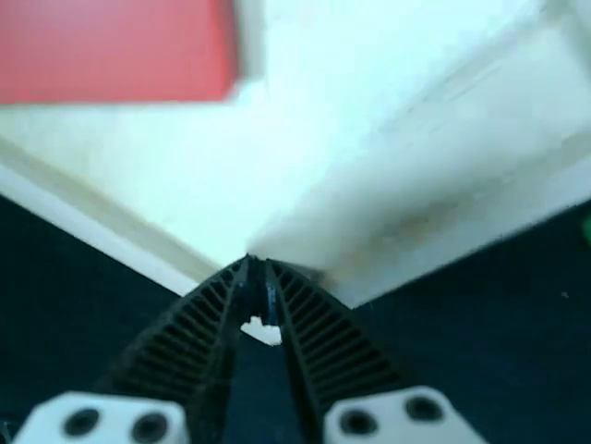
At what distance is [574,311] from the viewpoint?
4.53 inches

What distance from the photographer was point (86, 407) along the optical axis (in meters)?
0.075

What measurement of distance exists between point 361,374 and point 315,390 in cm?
1.1

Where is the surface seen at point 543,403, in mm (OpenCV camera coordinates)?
(92, 69, 153)

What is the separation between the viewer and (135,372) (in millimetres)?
88

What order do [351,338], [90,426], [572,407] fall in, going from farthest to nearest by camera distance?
[572,407], [351,338], [90,426]

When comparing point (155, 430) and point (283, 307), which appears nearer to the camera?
point (155, 430)

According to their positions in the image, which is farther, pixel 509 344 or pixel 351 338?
pixel 509 344

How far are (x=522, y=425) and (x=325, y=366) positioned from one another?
0.413 ft

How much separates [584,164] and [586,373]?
0.284 feet

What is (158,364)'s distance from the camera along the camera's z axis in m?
0.088

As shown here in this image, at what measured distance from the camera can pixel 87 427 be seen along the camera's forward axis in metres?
0.074

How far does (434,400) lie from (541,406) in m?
0.107

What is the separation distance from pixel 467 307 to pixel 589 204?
4.3cm

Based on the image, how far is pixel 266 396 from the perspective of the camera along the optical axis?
6.99 inches

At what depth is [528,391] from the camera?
0.485 ft

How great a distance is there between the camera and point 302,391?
8.9 cm

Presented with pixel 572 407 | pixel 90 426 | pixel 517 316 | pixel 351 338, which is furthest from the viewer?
pixel 572 407

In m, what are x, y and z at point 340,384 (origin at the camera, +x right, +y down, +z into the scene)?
(0.010, 0.034, 0.086)

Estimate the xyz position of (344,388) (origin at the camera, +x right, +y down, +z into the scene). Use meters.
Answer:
(0.011, 0.034, 0.084)

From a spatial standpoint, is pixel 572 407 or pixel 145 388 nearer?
pixel 145 388

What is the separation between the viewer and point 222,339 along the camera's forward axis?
0.317 ft

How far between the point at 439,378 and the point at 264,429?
3.75 inches
